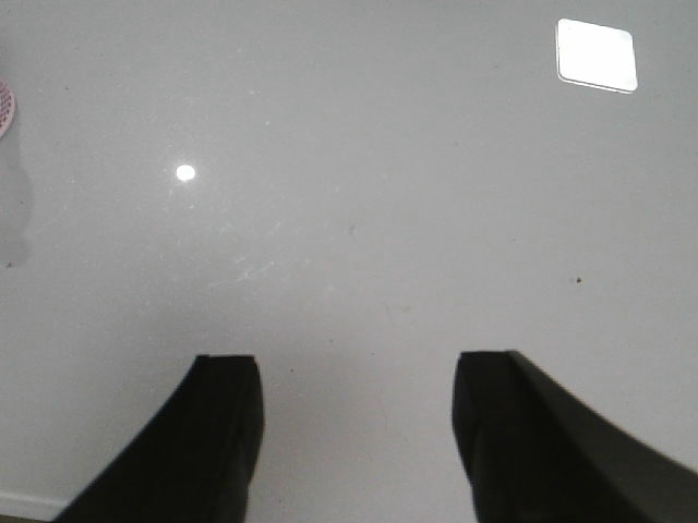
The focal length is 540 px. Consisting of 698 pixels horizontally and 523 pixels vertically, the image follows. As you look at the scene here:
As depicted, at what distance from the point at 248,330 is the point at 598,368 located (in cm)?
20.9

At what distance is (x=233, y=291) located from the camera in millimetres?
317

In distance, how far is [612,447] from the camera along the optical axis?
0.078 metres

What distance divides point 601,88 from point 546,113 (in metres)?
0.056

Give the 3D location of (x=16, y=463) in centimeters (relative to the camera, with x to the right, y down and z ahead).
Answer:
(-16.3, 10.6, 26.8)

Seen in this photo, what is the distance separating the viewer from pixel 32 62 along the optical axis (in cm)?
36.9

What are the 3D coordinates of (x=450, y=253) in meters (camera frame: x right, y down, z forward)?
(0.067, 0.003, 0.344)

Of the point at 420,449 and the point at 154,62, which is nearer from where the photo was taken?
the point at 420,449

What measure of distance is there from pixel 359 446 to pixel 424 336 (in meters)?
0.073

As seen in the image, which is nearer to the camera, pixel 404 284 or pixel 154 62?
pixel 404 284

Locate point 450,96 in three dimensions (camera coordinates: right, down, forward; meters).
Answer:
(0.078, -0.113, 0.400)

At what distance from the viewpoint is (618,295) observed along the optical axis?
1.132 feet

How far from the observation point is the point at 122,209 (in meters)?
0.331

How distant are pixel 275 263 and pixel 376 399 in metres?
0.100

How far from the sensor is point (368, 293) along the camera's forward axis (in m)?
0.326

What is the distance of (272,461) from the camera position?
0.281 meters

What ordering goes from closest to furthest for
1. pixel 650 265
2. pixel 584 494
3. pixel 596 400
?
1. pixel 584 494
2. pixel 596 400
3. pixel 650 265

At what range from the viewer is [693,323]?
0.343 metres

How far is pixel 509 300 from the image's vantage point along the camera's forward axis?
13.19 inches

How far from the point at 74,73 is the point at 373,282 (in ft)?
0.816

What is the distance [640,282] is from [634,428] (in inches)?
3.72

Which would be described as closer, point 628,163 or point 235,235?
point 235,235

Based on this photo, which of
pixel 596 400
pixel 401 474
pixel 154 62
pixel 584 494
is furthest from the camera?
pixel 154 62
